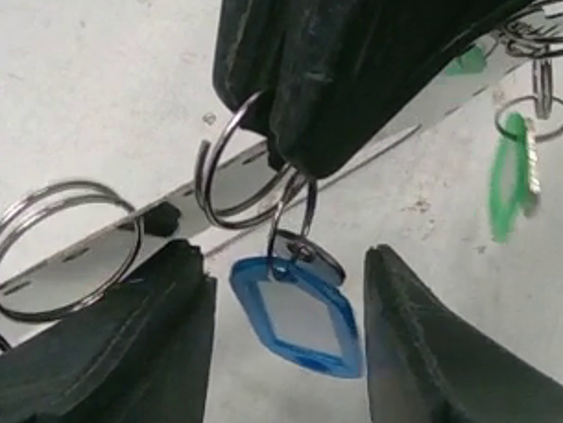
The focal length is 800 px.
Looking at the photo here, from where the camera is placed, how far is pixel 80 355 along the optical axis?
0.091 m

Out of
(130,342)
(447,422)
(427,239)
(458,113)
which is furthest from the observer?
(458,113)

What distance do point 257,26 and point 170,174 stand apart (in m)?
0.200

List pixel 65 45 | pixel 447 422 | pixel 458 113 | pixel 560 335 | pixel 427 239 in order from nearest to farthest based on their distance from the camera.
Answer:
pixel 447 422, pixel 560 335, pixel 427 239, pixel 458 113, pixel 65 45

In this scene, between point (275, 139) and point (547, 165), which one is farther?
point (547, 165)

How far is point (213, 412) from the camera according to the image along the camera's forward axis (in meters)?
0.248

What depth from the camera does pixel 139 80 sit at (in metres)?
0.316

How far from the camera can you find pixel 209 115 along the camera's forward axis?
304mm

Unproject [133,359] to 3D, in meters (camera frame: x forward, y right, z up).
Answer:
(0.094, -0.017, -0.017)

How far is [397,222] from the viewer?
0.273 meters

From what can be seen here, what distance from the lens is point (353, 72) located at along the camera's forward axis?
0.091 metres

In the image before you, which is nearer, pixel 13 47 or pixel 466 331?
pixel 466 331

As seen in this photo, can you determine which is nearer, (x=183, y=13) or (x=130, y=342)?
(x=130, y=342)

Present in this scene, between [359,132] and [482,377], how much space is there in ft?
0.110

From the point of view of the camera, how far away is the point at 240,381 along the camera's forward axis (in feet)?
0.828

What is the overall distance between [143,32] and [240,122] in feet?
0.777

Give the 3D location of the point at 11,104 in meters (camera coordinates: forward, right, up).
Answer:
(0.318, -0.106, 0.043)

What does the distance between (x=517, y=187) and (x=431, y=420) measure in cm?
21.5

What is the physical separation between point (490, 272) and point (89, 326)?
0.602 feet

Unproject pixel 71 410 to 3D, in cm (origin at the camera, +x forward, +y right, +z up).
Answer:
(7.3, -1.9, -1.8)

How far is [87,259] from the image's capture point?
0.369ft

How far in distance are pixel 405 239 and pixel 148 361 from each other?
180 mm

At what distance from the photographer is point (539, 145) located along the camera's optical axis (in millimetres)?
281
